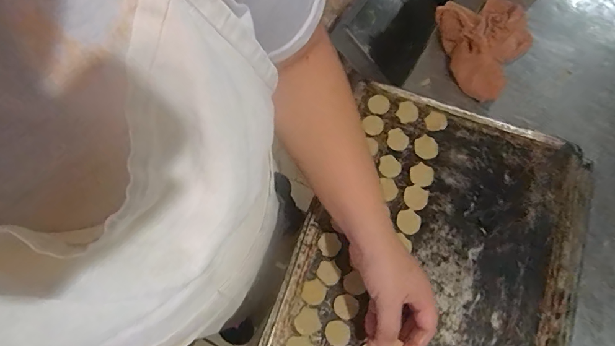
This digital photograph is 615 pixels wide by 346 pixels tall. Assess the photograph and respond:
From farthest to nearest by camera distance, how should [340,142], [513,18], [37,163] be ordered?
[513,18]
[340,142]
[37,163]

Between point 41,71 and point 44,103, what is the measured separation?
0.014 m

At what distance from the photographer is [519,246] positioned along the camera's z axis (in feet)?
1.708

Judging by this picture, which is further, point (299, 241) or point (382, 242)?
point (299, 241)

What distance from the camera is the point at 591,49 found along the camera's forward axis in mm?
682

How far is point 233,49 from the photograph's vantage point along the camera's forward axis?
0.212 metres

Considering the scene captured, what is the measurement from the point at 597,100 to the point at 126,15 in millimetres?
703

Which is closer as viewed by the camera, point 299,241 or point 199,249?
point 199,249

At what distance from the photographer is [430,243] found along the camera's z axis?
527 millimetres

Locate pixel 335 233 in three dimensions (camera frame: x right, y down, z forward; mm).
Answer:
(36, 80, 518)

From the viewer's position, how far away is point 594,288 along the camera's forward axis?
0.543m

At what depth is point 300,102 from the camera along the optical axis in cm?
39.3

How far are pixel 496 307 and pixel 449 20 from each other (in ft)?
1.426

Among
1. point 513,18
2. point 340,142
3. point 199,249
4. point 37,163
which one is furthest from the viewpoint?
point 513,18

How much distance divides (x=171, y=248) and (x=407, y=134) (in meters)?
0.426

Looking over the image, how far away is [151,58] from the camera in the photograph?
183mm

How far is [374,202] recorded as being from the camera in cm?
40.4

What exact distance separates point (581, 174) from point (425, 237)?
24.8 centimetres

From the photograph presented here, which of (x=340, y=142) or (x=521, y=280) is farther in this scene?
(x=521, y=280)

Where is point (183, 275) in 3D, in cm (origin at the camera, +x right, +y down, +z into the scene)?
(-6.9, 5.7, 21.8)

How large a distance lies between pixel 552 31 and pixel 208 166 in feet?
2.324

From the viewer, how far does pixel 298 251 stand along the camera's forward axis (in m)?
0.509

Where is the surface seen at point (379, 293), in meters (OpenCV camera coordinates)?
(0.074, 0.125, 0.407)
